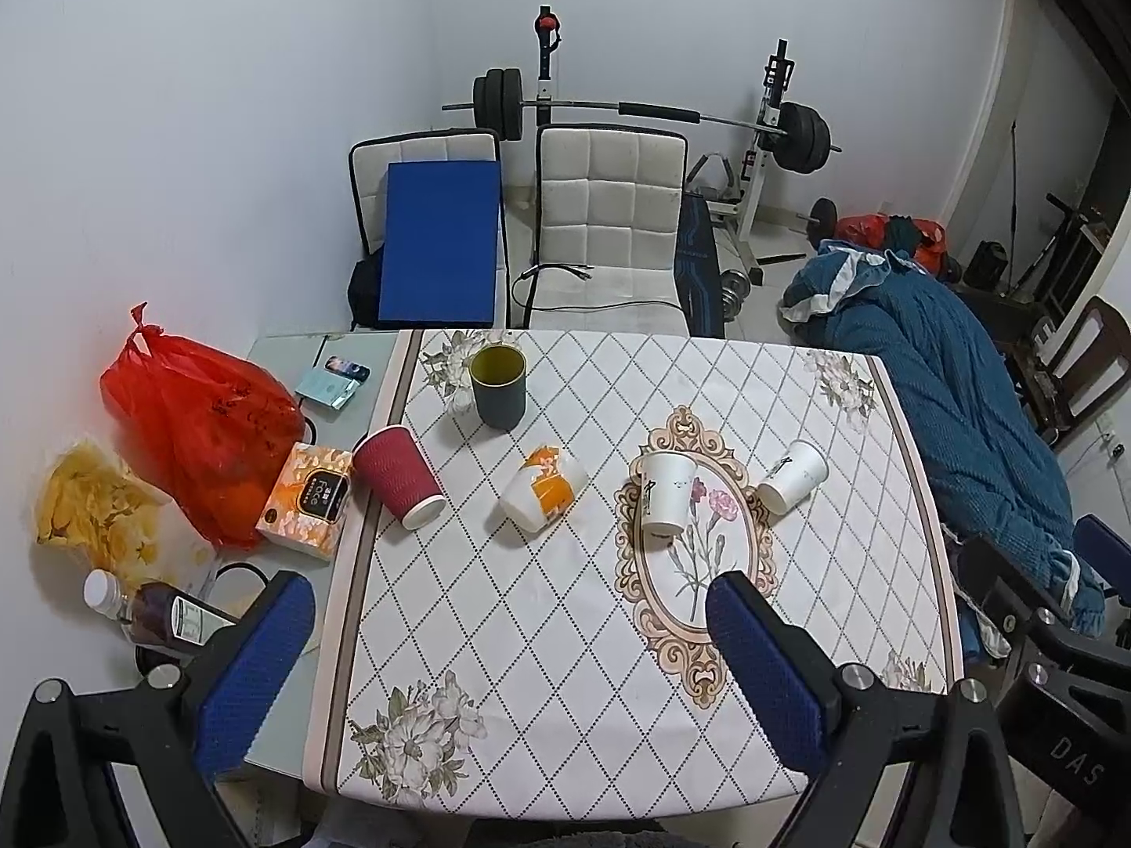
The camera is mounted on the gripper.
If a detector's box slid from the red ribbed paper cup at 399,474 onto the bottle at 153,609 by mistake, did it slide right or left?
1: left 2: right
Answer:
1
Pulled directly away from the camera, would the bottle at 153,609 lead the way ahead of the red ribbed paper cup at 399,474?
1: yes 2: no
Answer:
2
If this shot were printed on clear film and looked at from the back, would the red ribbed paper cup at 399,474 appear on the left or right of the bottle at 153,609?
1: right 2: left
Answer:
2
